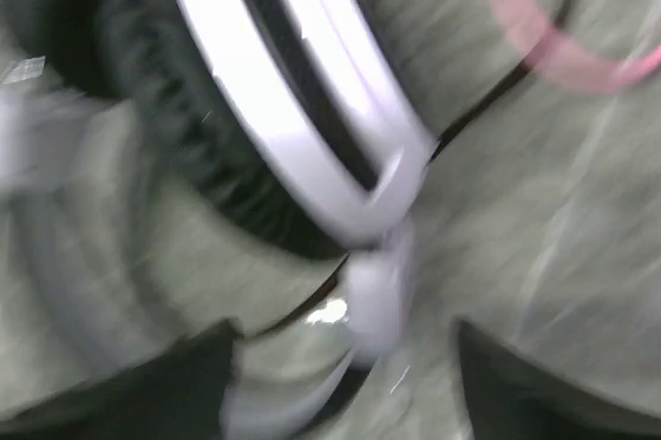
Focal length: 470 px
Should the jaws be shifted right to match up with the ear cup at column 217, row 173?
No.
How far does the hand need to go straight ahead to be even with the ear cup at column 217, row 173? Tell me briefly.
Close to 0.9 centimetres.
